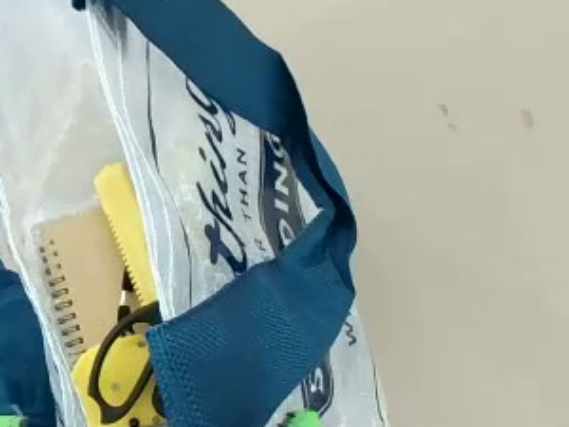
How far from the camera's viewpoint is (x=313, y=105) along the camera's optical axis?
47.2cm

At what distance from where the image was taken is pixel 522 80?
46.9cm

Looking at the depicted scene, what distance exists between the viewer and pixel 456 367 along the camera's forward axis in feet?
1.376

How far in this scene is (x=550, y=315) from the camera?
1.394 feet

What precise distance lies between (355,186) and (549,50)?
0.183 metres

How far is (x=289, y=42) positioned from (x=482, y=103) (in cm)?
14.4

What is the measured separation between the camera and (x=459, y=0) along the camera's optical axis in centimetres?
48.9

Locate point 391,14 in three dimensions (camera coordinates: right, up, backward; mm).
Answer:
(81, 146, -489)

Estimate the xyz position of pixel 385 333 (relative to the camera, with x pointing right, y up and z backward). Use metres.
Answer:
(0.065, -0.075, -0.427)

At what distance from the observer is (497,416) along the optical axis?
1.342 feet

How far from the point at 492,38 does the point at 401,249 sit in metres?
0.173

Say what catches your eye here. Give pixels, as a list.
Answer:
- tan spiral notebook [76,293]

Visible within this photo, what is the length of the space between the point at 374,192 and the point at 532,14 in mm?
190

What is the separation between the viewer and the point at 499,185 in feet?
1.477

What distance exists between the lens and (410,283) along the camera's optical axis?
1.428ft
